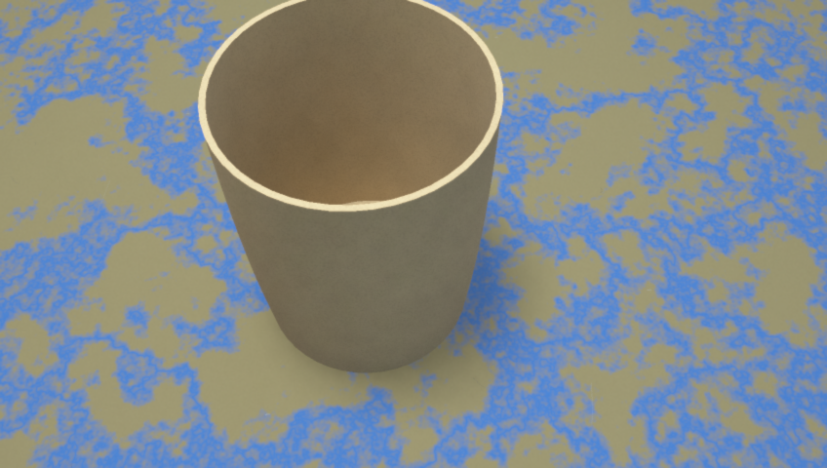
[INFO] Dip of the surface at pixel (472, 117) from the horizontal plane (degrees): 89 degrees
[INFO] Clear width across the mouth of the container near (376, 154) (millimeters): 120 millimetres
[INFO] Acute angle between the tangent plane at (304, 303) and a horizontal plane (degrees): 88 degrees
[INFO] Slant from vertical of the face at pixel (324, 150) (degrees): 3 degrees
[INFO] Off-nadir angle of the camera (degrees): 34 degrees
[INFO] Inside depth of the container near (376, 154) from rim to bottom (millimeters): 151 millimetres
